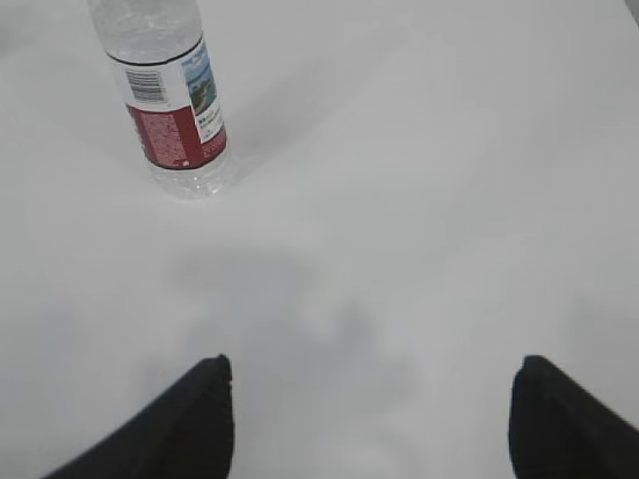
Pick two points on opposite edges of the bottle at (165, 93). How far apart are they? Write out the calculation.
Real span ≈ 5.8 cm
Endpoints: (127, 103), (213, 81)
Span in the image = √((213 - 127)² + (103 - 81)²) = 89 px
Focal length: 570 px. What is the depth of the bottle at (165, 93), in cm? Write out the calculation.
Depth = focal length · real span / span in the image = 570 · 5.8 / 89 = 37.1 cm
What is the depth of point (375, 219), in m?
0.44
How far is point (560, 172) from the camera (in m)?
0.48
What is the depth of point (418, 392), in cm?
35.4
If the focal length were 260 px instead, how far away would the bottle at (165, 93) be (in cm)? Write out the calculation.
Depth = focal length · real span / span in the image = 260 · 5.8 / 89 = 16.9 cm
